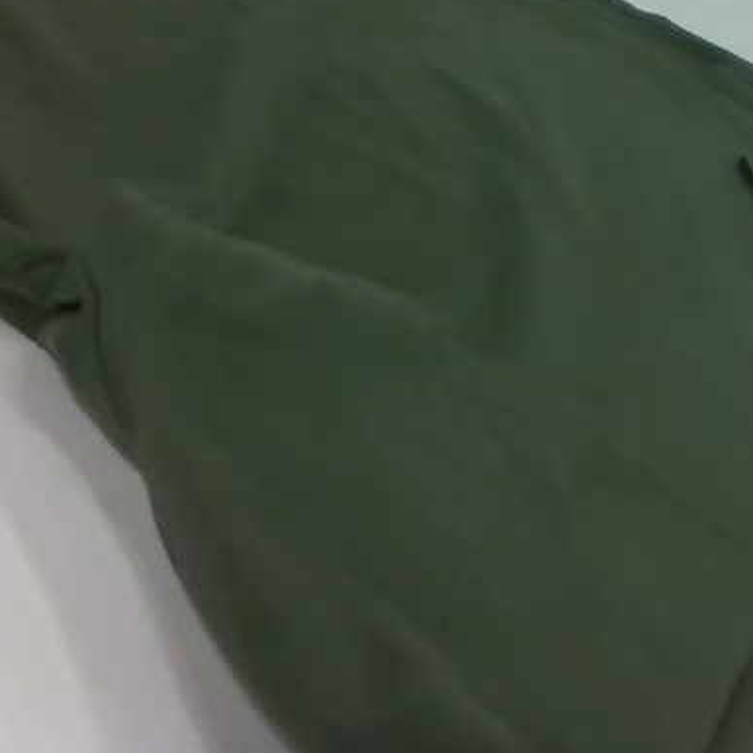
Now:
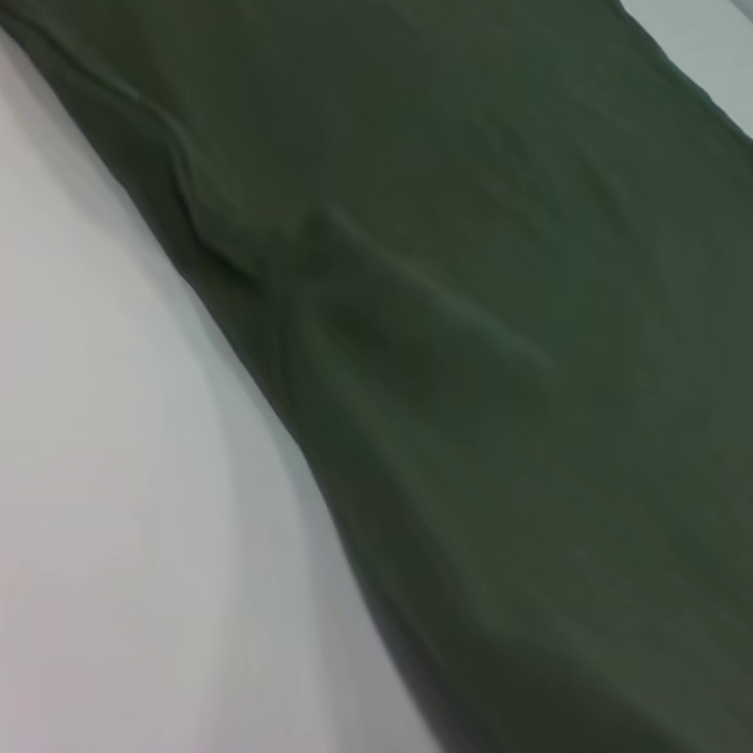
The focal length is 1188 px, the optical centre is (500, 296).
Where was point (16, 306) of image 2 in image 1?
out of view
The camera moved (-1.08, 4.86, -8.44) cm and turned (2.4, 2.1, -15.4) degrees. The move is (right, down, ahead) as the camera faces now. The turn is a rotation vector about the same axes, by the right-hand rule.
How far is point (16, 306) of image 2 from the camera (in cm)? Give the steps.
Same point in image 1: out of view, so can't triangulate
Estimated depth ≈ 28.8 cm
